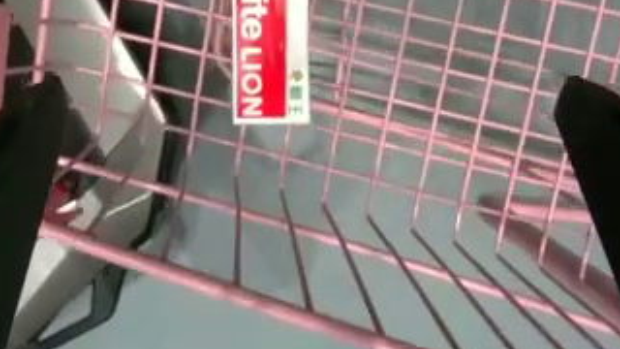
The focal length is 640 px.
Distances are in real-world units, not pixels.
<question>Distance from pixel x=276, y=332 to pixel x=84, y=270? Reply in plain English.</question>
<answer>Measured point to point, pixel x=84, y=270 and pixel x=276, y=332 are 323 mm apart.</answer>
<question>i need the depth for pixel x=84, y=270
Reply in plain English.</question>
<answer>The z-distance from the camera to pixel x=84, y=270 is 751 mm.</answer>
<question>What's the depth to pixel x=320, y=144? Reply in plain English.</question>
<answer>Pixel x=320, y=144 lies at roughly 912 mm from the camera.</answer>
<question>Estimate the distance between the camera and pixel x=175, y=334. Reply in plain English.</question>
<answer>Pixel x=175, y=334 lies at roughly 957 mm from the camera.</answer>
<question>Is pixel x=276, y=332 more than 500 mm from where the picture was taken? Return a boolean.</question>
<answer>true</answer>
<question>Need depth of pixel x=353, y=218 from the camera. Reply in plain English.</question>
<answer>From where the picture was taken, pixel x=353, y=218 is about 940 mm away.</answer>
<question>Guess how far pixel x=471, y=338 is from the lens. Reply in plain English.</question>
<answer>The range from the camera to pixel x=471, y=338 is 964 mm.</answer>
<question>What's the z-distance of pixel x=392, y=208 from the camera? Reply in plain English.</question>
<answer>The picture puts pixel x=392, y=208 at a depth of 931 mm.</answer>
